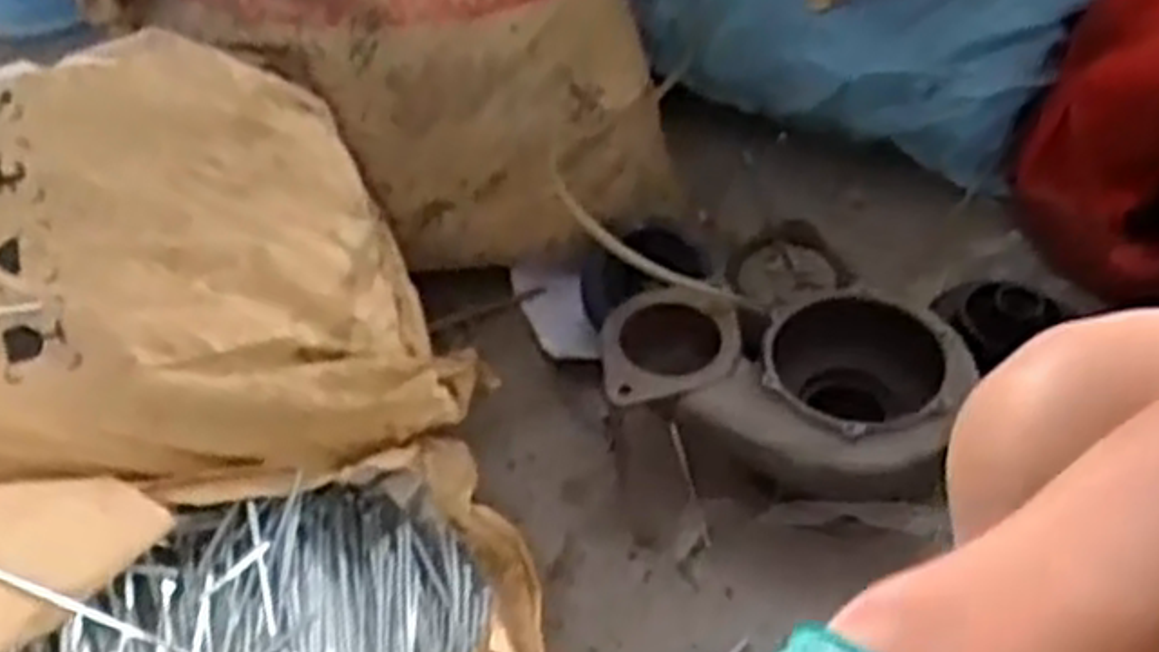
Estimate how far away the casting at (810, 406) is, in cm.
102.7
